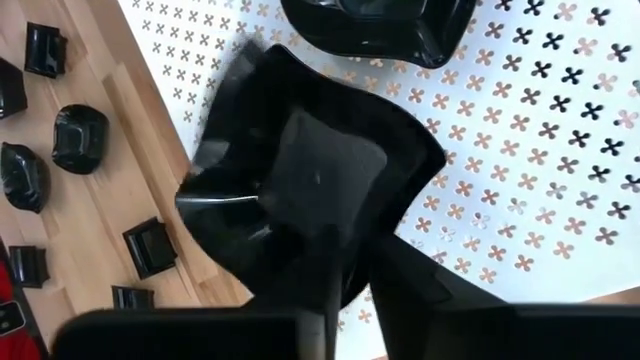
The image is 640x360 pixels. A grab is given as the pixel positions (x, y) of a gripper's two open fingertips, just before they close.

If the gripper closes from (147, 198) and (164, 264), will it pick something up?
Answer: No

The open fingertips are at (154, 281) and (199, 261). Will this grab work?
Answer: No

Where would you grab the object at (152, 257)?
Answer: [[138, 216], [172, 277]]

